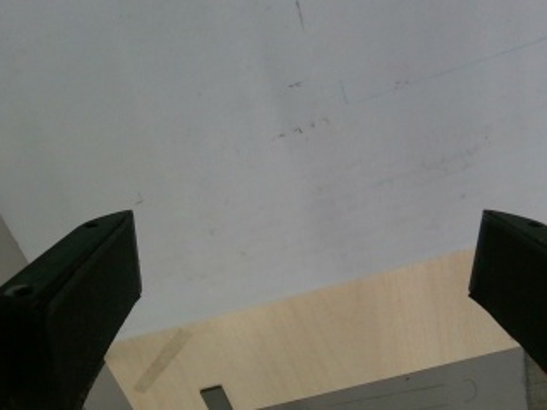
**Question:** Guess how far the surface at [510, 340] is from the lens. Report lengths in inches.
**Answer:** about 12.4 in

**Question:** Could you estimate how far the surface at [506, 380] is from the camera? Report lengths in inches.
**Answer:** about 46.1 in

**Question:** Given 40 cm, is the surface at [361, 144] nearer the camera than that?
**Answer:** yes

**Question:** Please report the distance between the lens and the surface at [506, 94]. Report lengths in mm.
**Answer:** about 231 mm

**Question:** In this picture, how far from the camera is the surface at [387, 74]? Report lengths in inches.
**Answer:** about 8.9 in

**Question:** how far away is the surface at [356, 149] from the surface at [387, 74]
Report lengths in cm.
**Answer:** about 4.9 cm

